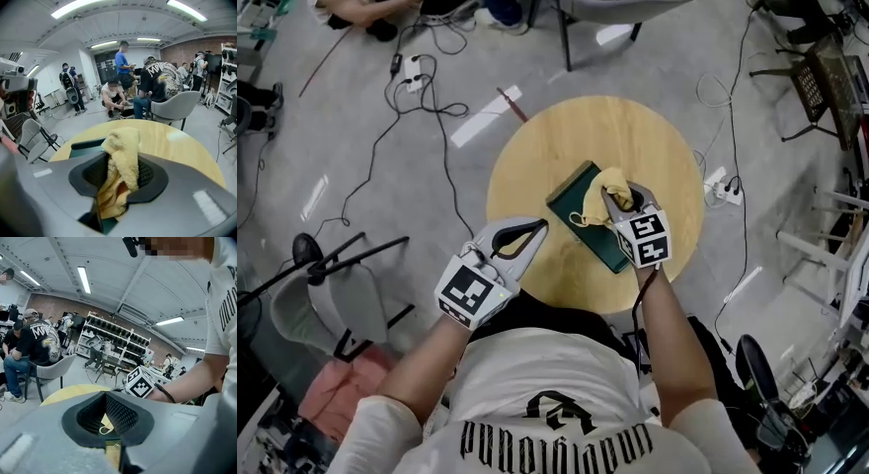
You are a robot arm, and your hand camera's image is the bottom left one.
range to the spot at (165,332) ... 424 cm.
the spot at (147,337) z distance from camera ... 429 cm.
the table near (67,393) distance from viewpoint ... 32 cm.
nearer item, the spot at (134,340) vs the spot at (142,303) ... The spot at (142,303).
